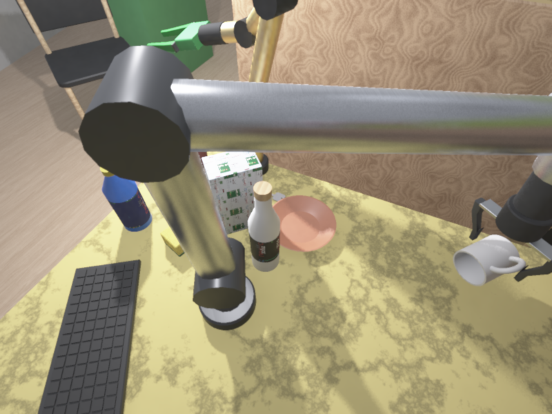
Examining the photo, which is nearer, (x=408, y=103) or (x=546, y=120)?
(x=408, y=103)

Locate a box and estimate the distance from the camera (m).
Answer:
(233,186), 0.614 m

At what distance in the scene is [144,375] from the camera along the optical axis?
537 mm

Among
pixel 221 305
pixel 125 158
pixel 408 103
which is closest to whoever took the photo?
pixel 125 158

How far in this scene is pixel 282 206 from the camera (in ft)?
2.492

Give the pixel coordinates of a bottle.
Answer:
[264,230]

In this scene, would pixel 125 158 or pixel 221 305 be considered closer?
pixel 125 158

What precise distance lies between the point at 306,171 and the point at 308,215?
0.601 meters

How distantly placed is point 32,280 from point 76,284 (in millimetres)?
1012

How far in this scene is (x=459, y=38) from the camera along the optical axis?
77.1 centimetres

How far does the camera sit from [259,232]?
555 mm

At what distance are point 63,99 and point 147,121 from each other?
8.600 ft

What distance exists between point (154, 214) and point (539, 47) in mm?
989

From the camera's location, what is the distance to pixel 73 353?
1.782ft

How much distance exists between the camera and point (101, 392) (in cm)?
50.5

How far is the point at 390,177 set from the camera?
116.3 cm

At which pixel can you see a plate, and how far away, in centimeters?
(304, 223), 74.2 centimeters

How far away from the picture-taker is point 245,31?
2.042ft

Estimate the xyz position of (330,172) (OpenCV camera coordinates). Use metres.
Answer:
(0.223, -0.140, 1.277)

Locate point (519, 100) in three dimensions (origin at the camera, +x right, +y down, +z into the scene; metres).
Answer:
(0.246, -0.108, 0.314)
